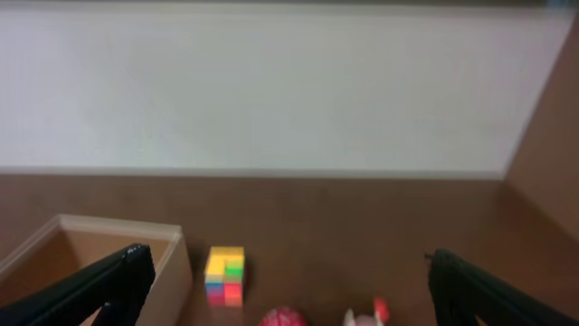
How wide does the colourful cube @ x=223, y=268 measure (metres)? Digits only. 0.050
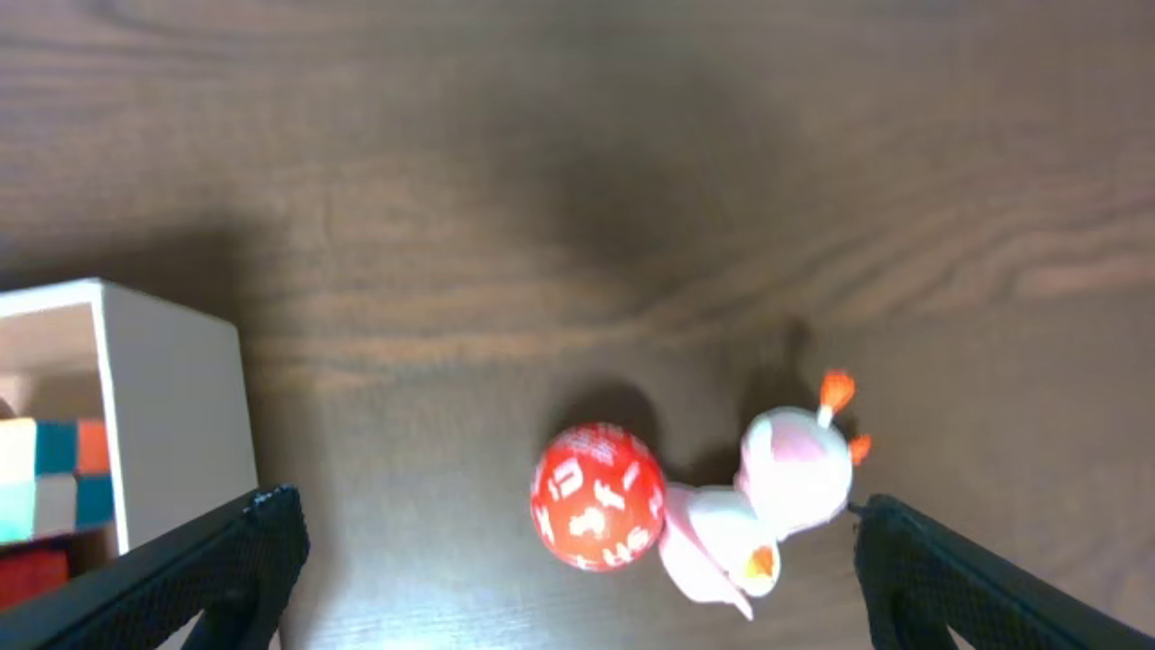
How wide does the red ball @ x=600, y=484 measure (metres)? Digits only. 0.059
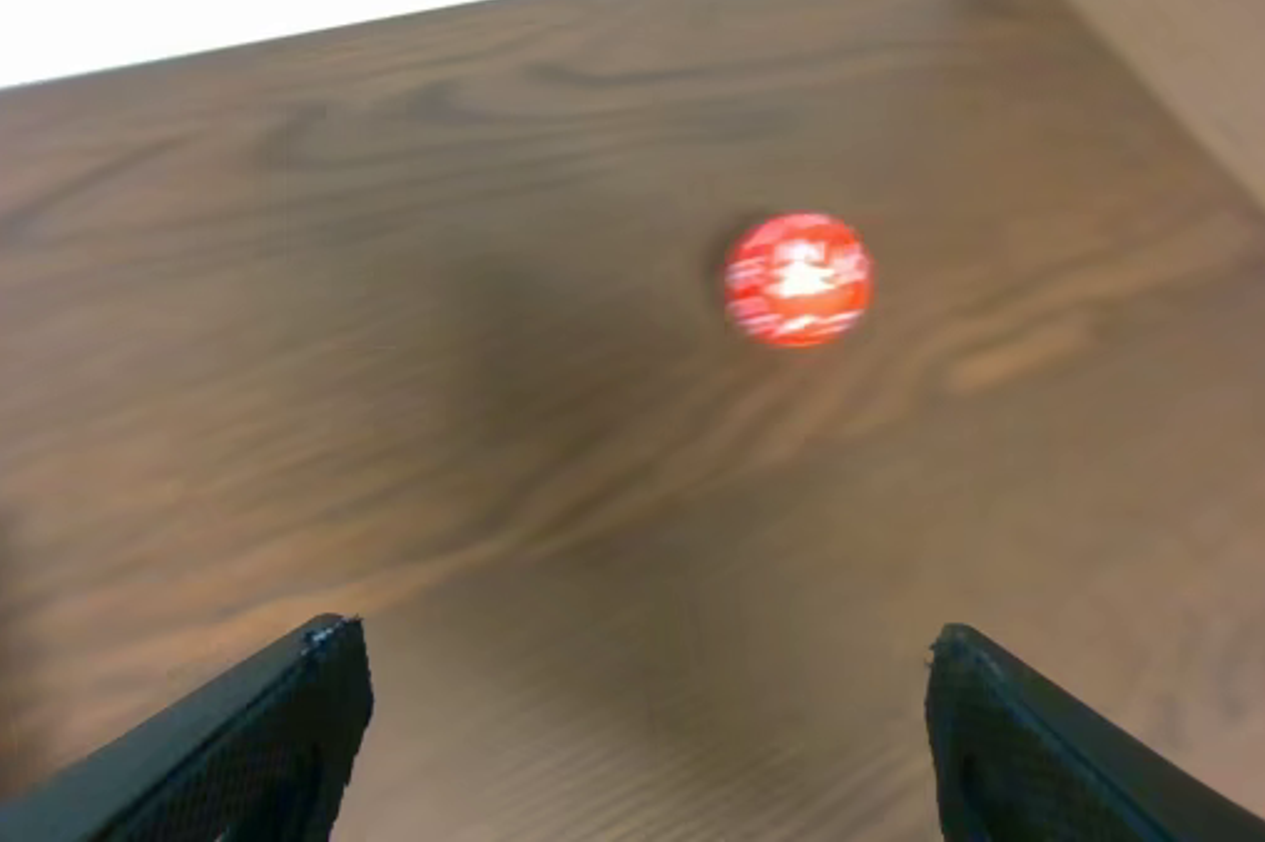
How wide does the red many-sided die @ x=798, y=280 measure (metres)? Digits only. 0.072
